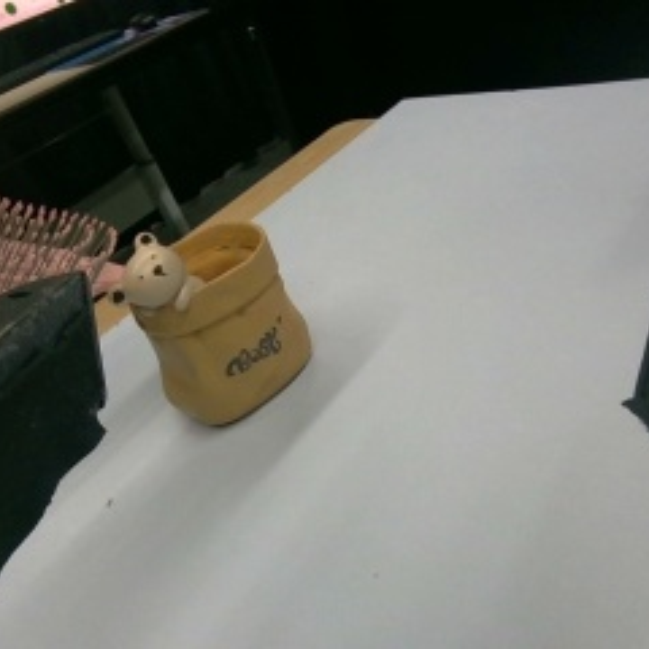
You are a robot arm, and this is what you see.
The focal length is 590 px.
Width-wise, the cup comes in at 7.1 cm.
